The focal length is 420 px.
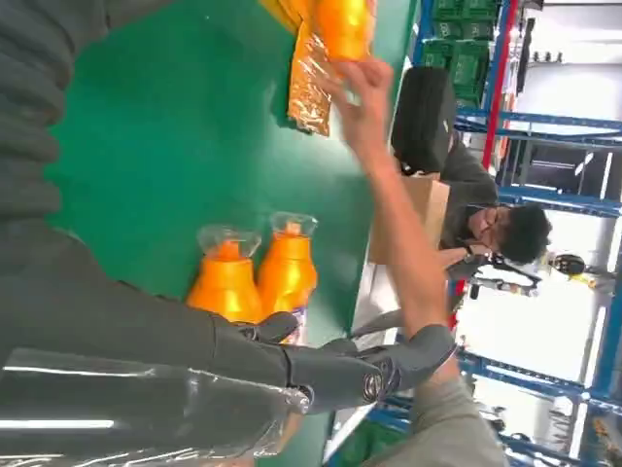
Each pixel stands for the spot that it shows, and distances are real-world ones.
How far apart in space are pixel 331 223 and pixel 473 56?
2.89 m

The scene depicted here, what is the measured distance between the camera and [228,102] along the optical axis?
441 mm

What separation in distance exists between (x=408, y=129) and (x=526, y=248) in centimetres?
66.4

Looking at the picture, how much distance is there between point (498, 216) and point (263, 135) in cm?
115.7

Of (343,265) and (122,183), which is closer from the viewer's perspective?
(122,183)

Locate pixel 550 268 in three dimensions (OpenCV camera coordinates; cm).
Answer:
(205.0, 29.5, 340.8)

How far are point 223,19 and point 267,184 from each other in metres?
0.19

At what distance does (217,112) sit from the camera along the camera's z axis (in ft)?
1.40

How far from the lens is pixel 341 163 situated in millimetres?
746

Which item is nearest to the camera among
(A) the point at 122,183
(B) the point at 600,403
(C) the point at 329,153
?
(A) the point at 122,183

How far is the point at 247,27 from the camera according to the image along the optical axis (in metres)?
0.45

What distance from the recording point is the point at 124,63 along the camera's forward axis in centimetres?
32.5

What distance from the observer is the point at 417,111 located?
972 millimetres

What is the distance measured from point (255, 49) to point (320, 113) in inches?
6.24

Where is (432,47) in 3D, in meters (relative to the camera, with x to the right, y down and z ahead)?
(0.941, -1.432, 3.153)

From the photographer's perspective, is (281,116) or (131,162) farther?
(281,116)

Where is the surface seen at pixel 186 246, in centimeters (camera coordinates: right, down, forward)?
(-11.9, 1.3, 41.8)

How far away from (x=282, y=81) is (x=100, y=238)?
30.2 cm

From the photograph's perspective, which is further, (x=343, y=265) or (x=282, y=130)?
(x=343, y=265)

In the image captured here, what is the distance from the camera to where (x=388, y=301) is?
4.263 ft

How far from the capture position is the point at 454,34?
328.4cm

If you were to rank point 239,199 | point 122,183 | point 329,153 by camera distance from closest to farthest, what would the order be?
point 122,183 → point 239,199 → point 329,153

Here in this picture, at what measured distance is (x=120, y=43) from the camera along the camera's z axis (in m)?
0.32
